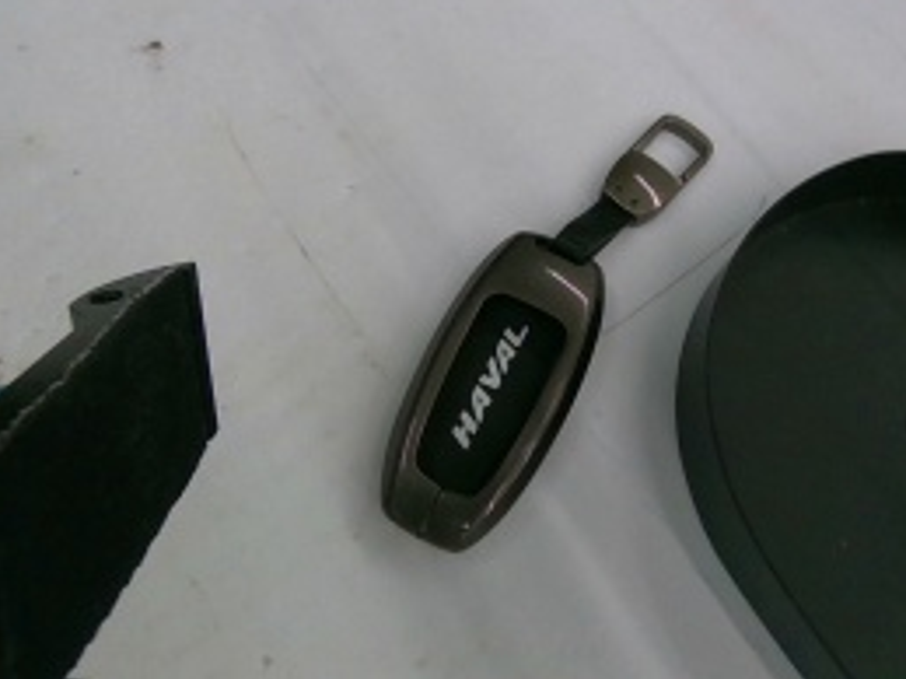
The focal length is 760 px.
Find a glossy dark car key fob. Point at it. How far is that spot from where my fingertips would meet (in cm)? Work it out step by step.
Where the fingertips would meet: at (538, 306), depth ≈ 11.2 cm
Glossy dark car key fob: at (501, 369), depth ≈ 20.4 cm
Ahead = object depth - fingertip depth = 20.4 - 11.2 = 9.2 cm
Right of the fingertips ≈ -0.2 cm
Down from the fingertips ≈ 2.2 cm
Straight-line distance = √(ahead² + right² + down²) = √(9.2² + (-0.2)² + 2.2²) = 9.5 cm
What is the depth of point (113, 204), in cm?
23.2
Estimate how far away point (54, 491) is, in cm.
6.3
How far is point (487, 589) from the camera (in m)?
0.19
